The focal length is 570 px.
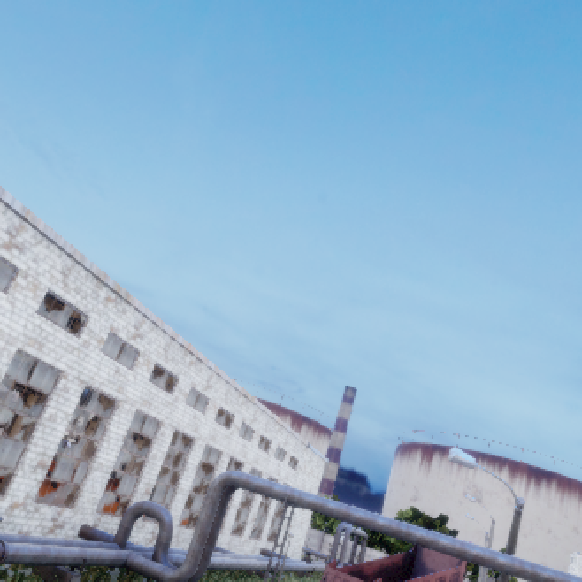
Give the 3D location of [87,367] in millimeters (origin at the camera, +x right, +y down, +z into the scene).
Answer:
(-8966, 3340, 24943)

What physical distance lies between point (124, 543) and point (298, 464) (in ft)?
109

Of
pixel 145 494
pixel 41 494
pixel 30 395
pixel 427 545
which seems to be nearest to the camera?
pixel 427 545

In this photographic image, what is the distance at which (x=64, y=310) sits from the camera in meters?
31.6

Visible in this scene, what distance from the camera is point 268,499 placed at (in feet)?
167

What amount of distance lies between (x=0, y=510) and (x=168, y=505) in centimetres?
1345

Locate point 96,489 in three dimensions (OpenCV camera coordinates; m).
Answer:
(-9.21, 9.35, 26.97)

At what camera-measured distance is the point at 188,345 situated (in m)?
32.2

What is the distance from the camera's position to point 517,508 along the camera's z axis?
1915 cm

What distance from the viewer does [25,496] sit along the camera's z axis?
22808mm

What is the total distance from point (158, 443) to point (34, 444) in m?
9.36

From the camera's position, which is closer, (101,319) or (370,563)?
(101,319)

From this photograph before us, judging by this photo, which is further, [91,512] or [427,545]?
[91,512]

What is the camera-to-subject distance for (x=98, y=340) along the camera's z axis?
25.3m

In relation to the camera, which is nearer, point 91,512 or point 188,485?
point 91,512

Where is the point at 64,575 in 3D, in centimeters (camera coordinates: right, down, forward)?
(-768, 963, 1939)

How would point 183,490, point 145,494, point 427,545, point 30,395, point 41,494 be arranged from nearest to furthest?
1. point 427,545
2. point 41,494
3. point 145,494
4. point 183,490
5. point 30,395

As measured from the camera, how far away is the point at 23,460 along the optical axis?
22403 millimetres

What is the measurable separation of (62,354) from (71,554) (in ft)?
25.6

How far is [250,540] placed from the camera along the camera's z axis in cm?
4689

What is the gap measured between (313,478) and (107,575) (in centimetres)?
4139

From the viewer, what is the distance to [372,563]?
28562mm

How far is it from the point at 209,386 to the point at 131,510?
486 inches
